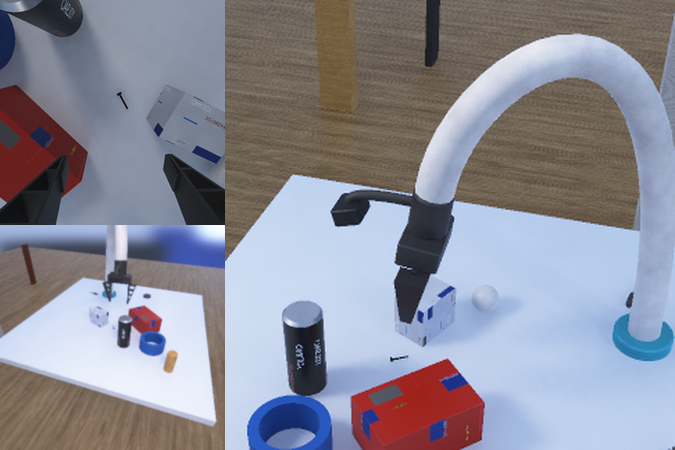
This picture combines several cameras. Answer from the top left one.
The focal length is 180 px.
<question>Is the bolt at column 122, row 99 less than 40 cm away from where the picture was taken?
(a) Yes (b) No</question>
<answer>a</answer>
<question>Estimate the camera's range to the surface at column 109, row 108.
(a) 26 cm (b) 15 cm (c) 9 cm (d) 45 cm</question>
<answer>a</answer>
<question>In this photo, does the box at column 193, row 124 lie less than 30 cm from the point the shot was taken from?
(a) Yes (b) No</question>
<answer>a</answer>
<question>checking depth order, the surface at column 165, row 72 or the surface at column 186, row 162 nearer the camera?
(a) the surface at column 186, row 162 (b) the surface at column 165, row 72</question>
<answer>b</answer>
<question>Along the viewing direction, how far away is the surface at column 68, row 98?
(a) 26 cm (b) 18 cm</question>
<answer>a</answer>
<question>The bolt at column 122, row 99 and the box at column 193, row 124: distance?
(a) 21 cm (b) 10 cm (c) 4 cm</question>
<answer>b</answer>
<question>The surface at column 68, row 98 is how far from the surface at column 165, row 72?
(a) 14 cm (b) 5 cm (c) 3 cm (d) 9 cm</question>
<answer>a</answer>
